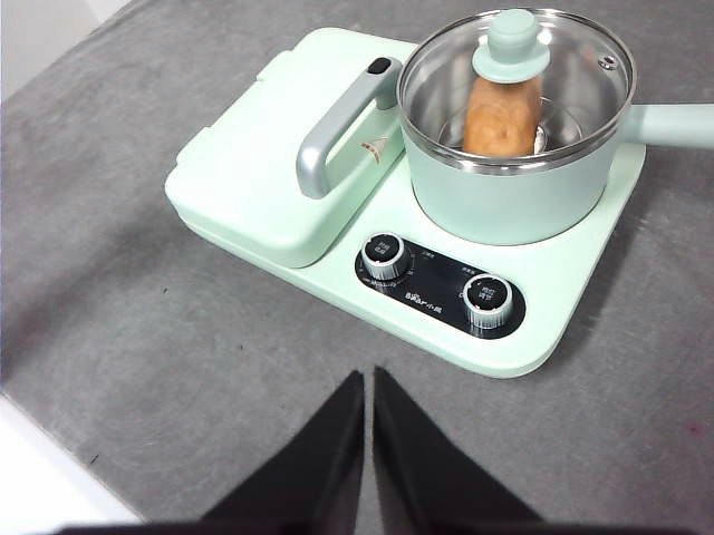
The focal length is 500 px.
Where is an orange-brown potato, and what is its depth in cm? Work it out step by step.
Location: (504, 110)
Edges: (467, 113), (539, 118)
Size in the image = √((539 − 467)² + (118 − 113)²) = 72 px
True size ≈ 5.0 cm
Distance = focal length × true size ÷ size in the image = 500 × 5.0 ÷ 72 = 34.7 cm
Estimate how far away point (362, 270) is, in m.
0.392
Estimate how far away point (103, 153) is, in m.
0.636
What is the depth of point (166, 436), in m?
0.412
